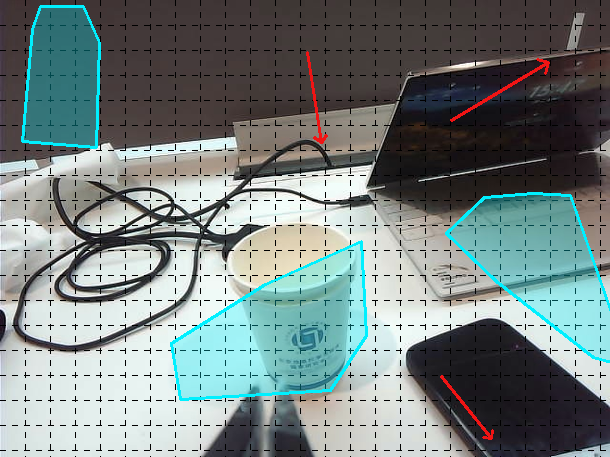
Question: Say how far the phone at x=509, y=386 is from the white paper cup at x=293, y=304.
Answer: 5.6 in.

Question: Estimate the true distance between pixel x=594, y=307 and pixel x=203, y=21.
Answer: 22.9 in.

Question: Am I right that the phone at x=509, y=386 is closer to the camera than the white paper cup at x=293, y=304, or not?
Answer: Nope.

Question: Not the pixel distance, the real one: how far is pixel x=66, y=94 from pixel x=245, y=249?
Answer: 21.9 in.

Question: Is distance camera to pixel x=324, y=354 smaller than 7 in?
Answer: Nope.

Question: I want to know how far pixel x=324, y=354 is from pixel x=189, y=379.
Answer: 4.2 in.

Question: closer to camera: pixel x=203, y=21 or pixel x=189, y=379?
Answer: Pixel x=189, y=379.

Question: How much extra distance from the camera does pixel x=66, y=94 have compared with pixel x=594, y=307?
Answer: 13.3 in.

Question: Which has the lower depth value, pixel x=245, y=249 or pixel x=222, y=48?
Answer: Pixel x=245, y=249.

